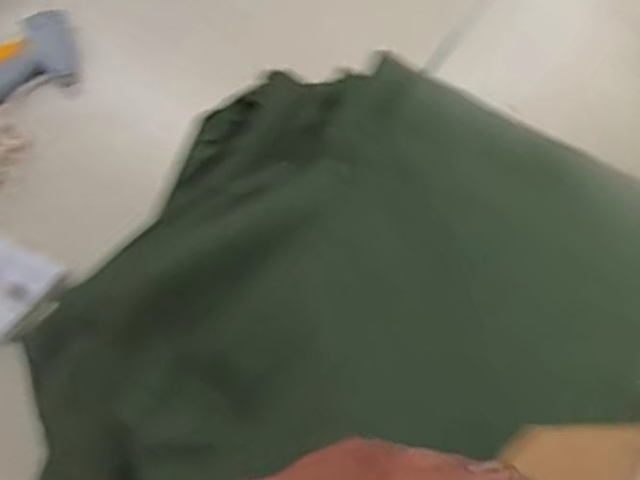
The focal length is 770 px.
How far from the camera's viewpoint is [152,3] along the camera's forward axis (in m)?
1.021

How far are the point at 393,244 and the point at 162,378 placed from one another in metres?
0.146

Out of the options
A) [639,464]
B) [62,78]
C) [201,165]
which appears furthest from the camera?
[62,78]

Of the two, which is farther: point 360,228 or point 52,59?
point 52,59

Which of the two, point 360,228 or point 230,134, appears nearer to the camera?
point 360,228

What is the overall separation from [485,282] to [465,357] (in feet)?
0.150

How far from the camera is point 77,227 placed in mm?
813

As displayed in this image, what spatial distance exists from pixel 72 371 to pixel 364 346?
0.180m

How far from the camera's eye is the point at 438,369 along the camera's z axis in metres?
0.437

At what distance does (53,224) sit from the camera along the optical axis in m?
0.803

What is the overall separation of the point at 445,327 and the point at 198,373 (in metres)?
0.138

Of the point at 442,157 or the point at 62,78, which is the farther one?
the point at 62,78

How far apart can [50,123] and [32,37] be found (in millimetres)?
100

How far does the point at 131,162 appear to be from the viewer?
82.5 centimetres

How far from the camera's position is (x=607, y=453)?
38.0 centimetres

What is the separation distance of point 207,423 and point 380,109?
0.216 metres

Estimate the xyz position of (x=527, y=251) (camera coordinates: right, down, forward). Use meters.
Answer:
(0.117, 0.007, 0.423)

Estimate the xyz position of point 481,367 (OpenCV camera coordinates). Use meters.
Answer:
(0.094, 0.074, 0.440)

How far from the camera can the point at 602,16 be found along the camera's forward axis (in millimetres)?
841

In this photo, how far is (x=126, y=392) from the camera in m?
0.438

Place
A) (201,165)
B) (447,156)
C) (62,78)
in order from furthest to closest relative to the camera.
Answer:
(62,78) → (201,165) → (447,156)

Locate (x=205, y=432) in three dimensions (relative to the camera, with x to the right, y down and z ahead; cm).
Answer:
(-6.0, 10.2, 42.0)

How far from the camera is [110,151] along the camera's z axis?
81.6 cm
